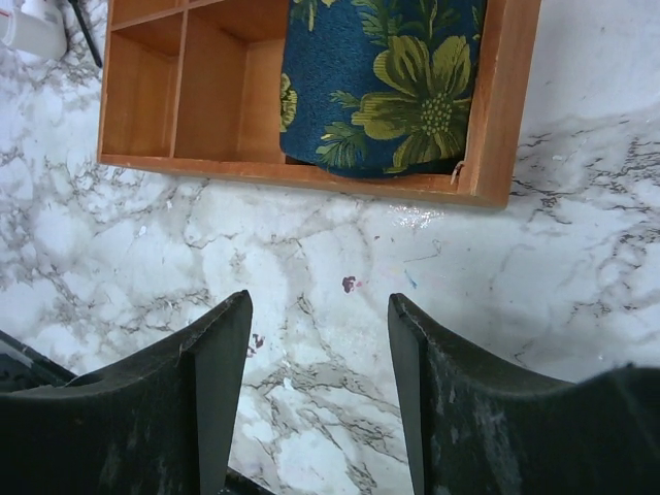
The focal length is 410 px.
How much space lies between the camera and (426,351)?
0.09 meters

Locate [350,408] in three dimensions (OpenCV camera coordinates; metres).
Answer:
(0.009, 0.086, 0.220)

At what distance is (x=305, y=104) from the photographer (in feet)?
0.46

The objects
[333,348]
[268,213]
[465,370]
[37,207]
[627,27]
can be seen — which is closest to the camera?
[465,370]

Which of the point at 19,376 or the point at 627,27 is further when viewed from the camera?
the point at 19,376

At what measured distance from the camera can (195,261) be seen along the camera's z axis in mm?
294

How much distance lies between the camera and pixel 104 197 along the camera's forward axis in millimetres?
368

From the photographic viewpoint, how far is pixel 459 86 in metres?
0.13

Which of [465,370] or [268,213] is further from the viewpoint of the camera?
[268,213]

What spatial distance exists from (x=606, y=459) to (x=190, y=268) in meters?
0.29

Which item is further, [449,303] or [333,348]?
[333,348]

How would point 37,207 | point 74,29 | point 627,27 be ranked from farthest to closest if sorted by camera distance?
point 37,207 > point 74,29 > point 627,27

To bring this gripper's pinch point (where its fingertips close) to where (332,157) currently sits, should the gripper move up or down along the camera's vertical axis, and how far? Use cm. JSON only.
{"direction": "up", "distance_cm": 5.1}

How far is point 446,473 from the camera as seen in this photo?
0.07 m

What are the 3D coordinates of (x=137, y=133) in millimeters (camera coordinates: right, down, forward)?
(-142, -85, 291)

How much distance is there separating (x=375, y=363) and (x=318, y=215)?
0.09 meters

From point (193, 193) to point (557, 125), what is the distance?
0.769ft

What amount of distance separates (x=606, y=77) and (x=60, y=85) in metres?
0.48

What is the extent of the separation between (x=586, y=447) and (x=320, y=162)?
4.65 inches

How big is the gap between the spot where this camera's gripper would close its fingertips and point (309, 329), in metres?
0.09

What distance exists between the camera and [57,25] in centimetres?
39.7

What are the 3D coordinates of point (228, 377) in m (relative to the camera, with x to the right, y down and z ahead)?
(-0.031, 0.037, 0.118)

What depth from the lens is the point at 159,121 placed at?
0.30m

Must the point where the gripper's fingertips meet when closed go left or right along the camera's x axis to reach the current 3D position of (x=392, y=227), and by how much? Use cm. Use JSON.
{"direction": "right", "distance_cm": 3.6}

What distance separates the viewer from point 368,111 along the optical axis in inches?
4.94

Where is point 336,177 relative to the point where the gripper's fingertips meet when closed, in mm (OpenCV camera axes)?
(7, -49, 15)

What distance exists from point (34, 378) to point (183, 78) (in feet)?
1.34
